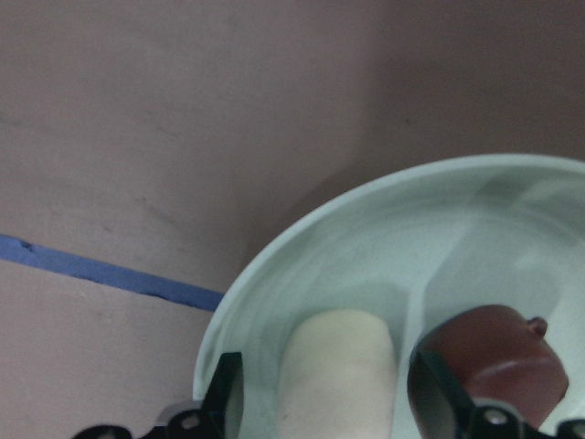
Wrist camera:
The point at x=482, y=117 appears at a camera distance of six inches.
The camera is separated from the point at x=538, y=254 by six inches.
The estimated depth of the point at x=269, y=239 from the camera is six inches.
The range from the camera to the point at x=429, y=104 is five inches.
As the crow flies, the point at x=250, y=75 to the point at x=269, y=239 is two inches.
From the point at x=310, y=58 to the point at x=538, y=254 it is four inches.
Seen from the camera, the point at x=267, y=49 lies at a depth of five inches.
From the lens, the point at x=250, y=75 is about five inches away.
